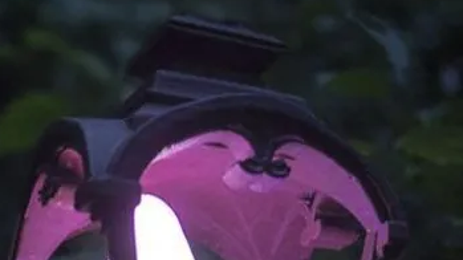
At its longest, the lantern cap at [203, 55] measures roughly 57 millimeters.
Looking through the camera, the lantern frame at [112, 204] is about 603 millimeters away.
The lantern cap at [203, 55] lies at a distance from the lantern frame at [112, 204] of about 89 millimeters.
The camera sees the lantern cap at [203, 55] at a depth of 664 millimeters.
